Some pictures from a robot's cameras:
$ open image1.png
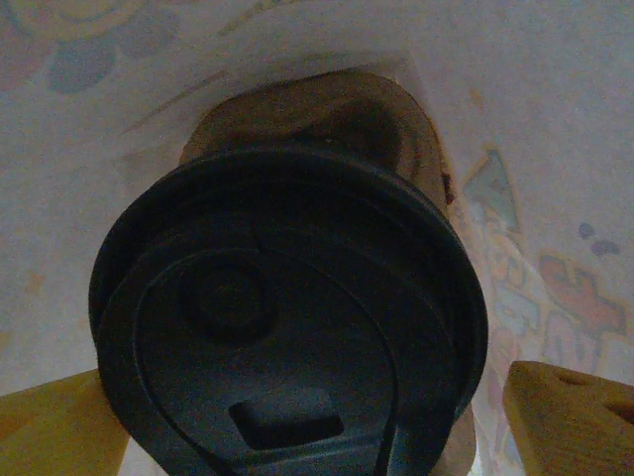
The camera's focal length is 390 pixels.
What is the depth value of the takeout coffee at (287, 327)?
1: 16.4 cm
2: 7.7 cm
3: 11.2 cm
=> 2
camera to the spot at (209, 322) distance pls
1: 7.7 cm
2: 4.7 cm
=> 1
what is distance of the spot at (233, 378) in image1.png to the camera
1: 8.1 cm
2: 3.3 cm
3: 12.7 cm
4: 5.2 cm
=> 1
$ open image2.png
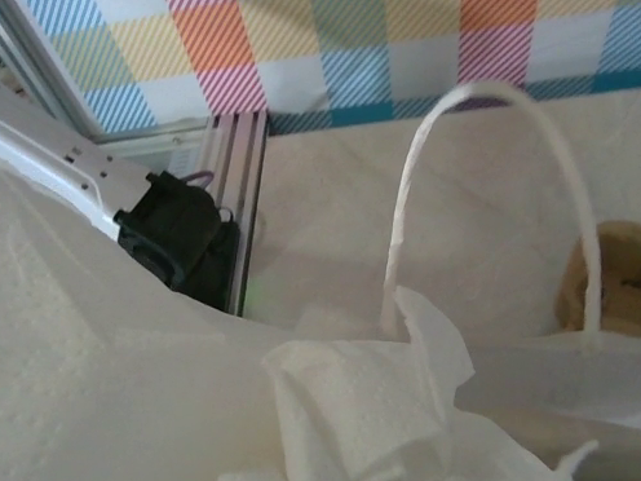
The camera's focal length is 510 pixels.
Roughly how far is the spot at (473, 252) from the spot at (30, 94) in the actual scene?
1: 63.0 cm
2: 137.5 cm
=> 1
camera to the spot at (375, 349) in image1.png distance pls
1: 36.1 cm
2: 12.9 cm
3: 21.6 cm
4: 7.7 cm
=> 4
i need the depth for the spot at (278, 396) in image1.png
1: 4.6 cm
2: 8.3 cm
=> 2
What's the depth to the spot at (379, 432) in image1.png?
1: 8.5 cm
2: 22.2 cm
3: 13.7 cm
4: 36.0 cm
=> 1
